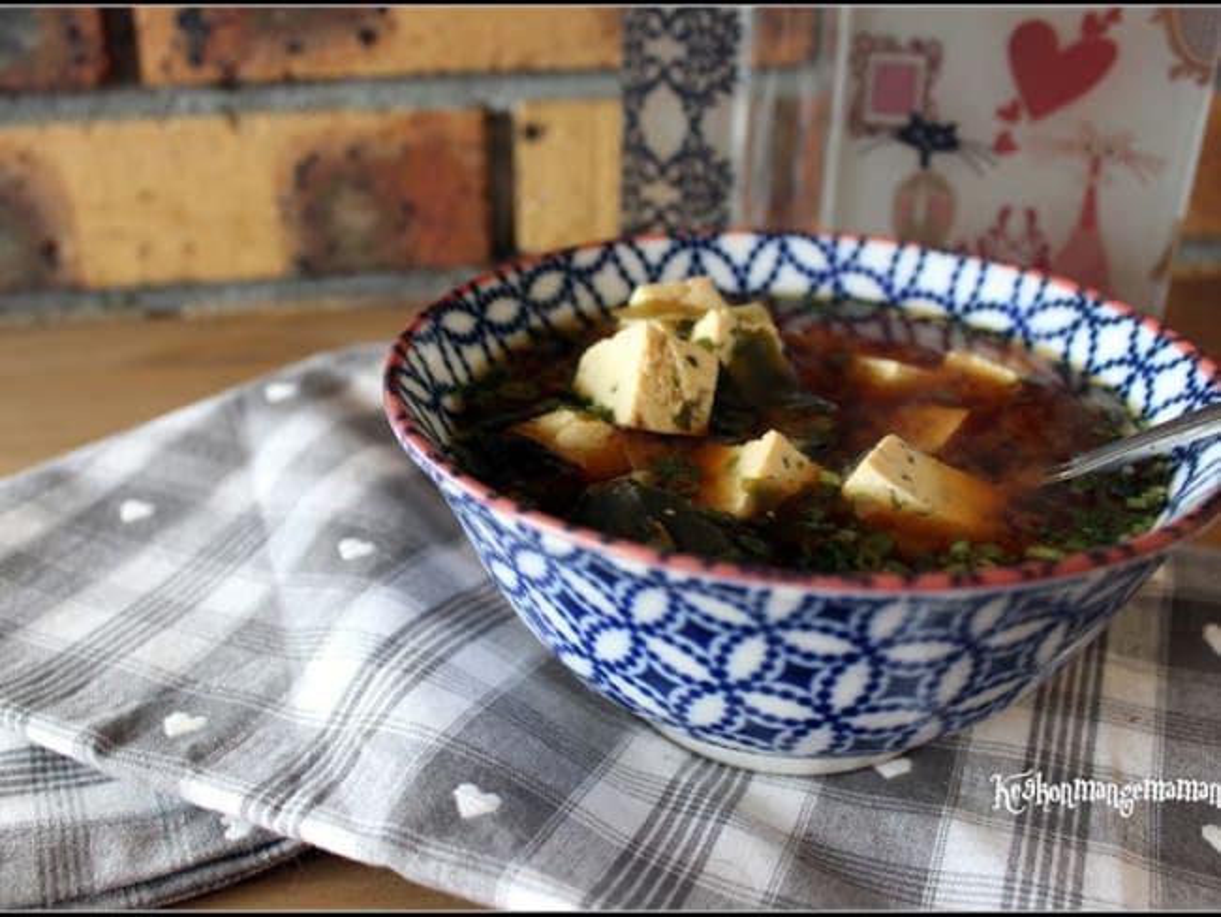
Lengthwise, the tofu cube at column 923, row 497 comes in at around 3 cm.
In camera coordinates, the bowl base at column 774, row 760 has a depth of 34 cm.
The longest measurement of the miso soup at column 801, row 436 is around 13 cm.
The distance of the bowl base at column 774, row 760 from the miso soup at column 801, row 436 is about 6 cm.
